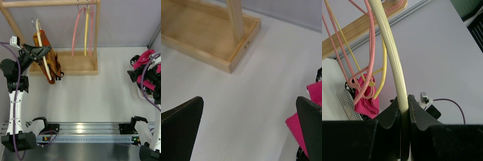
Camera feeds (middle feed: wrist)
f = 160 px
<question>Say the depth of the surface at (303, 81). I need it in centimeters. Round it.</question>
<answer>That's 52 centimeters.</answer>
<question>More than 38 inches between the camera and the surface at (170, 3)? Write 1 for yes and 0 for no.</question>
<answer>0</answer>
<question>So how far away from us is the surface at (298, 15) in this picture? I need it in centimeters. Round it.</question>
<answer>About 63 centimeters.</answer>
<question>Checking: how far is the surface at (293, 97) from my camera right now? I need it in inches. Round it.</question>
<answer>The camera is 19 inches from the surface at (293, 97).</answer>
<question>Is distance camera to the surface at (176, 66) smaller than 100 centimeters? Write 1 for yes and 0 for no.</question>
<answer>1</answer>
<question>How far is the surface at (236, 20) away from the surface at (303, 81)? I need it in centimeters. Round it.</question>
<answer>Roughly 29 centimeters.</answer>
